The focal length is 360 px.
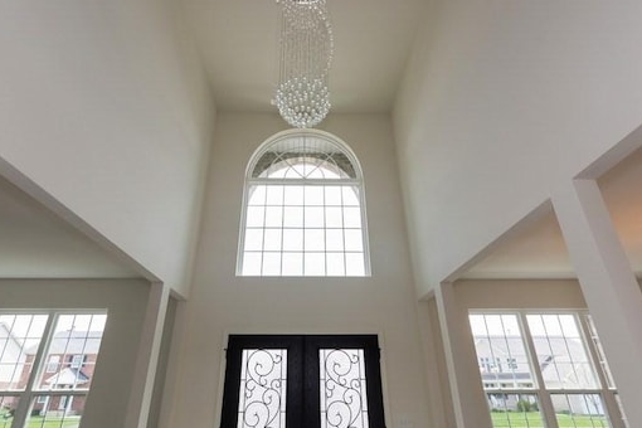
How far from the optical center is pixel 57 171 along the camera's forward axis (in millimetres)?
2064

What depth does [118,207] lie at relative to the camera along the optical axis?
2815 mm

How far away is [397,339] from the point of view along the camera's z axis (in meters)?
4.49

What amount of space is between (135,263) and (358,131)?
12.7 feet

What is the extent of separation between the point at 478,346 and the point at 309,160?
357 cm

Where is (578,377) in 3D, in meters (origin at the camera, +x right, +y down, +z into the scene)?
(3.21, 2.03, 4.71)

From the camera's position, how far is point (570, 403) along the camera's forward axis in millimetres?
4540

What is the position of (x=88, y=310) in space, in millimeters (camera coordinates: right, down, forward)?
(-3027, 1243, 4587)

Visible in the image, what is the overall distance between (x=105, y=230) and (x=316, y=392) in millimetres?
2962

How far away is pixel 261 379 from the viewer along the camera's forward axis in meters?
4.30

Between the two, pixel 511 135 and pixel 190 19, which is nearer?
pixel 511 135

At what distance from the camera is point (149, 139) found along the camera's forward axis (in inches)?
130

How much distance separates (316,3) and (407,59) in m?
1.63

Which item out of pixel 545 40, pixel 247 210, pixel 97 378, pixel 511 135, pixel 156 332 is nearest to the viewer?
pixel 545 40

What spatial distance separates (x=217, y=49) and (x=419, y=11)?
265cm

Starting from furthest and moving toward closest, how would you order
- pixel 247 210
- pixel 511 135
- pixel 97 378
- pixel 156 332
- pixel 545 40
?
pixel 247 210 → pixel 97 378 → pixel 156 332 → pixel 511 135 → pixel 545 40

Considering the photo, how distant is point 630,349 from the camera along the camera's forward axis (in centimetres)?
172

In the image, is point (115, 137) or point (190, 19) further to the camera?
point (190, 19)

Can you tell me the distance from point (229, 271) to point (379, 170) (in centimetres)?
267

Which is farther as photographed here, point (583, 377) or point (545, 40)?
point (583, 377)

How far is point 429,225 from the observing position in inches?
168

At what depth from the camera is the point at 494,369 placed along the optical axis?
15.4 feet

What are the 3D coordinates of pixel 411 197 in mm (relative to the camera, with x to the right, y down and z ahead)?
(1219, -244, 4931)
